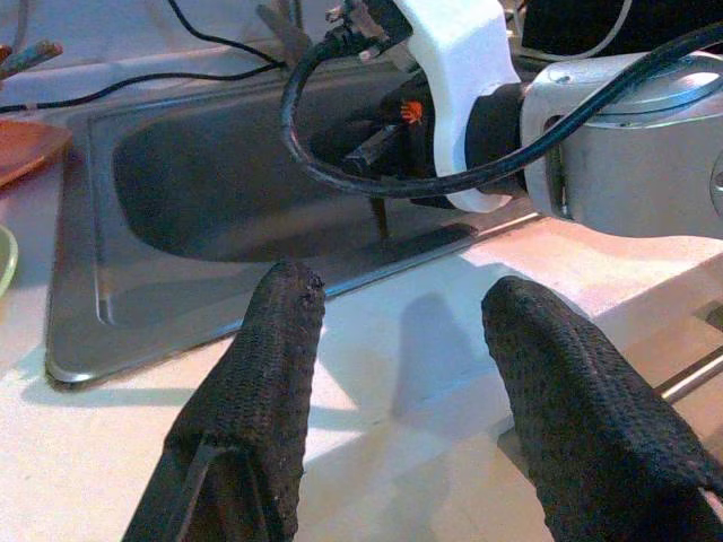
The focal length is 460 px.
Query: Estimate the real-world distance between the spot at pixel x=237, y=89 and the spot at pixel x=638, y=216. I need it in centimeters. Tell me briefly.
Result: About 45.2cm apart.
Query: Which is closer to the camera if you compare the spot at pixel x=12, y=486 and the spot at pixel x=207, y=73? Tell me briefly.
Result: That's the spot at pixel x=12, y=486.
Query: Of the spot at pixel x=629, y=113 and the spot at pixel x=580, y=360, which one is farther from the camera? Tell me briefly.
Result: The spot at pixel x=629, y=113 is the more distant one.
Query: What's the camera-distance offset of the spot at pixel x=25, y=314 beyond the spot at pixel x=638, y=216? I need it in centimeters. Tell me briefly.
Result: Around 3.4cm, I think.
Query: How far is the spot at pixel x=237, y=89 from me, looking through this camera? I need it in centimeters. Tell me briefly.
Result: Depth: 49.1cm.
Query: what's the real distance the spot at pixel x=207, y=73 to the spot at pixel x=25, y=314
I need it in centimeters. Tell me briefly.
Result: Looks like 42.5cm.
